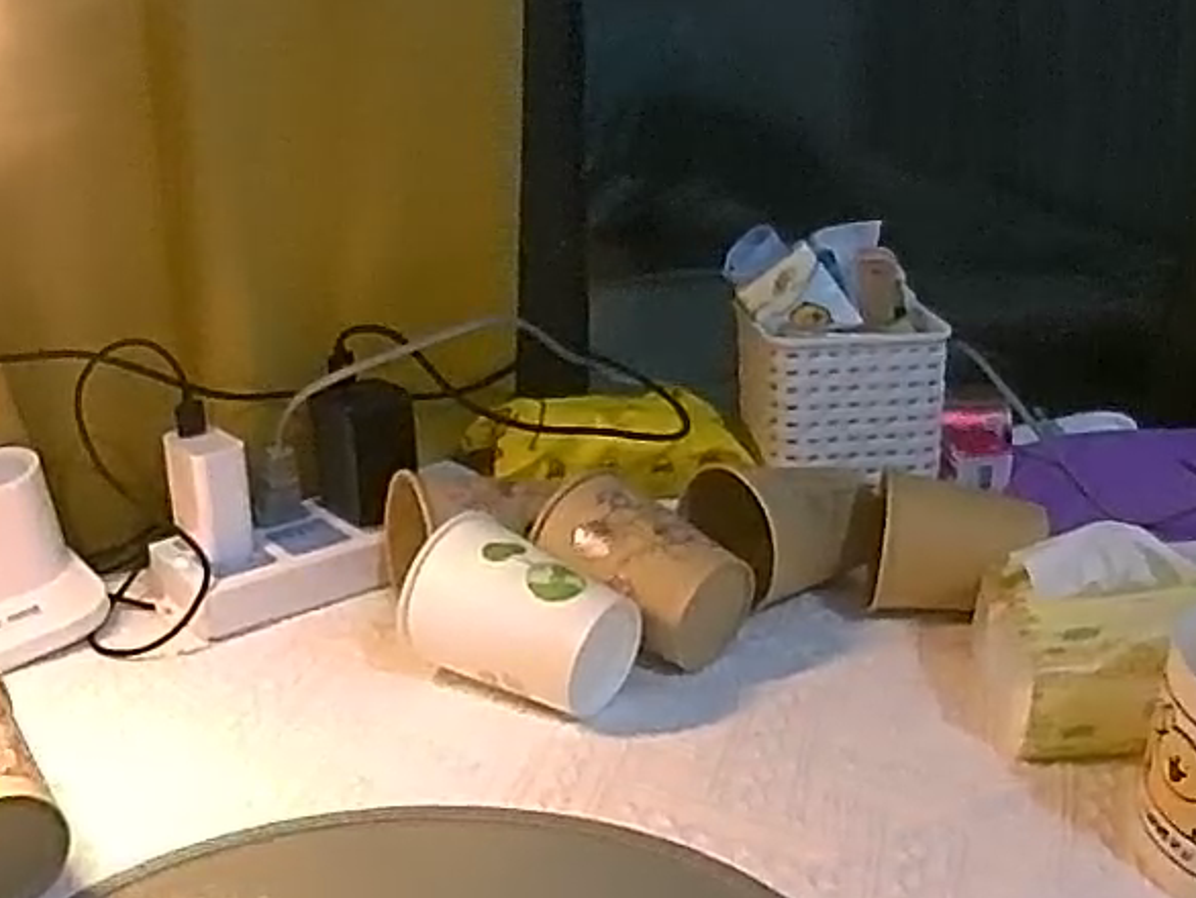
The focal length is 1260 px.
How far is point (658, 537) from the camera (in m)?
0.533
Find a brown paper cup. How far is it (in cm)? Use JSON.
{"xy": [688, 590], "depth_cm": 51.6}
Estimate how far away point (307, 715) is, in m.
0.532
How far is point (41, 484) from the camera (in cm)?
60.5
